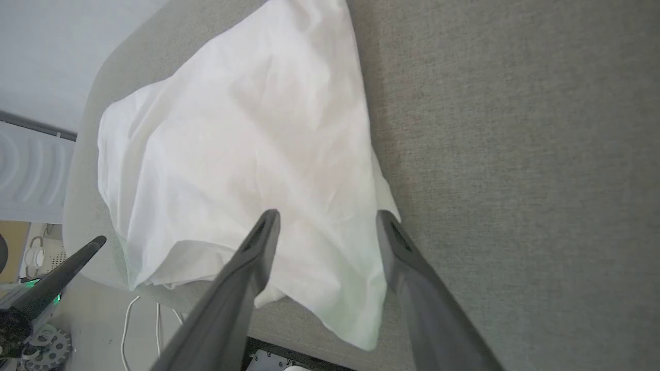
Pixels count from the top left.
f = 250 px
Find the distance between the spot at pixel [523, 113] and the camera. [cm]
12.2 centimeters

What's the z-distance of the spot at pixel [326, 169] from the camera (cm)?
14.2 centimeters

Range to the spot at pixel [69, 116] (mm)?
1236 millimeters

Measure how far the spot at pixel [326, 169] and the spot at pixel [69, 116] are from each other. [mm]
1744 millimeters

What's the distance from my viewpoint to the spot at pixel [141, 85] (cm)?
34.6 centimeters

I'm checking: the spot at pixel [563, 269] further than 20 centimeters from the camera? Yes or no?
no

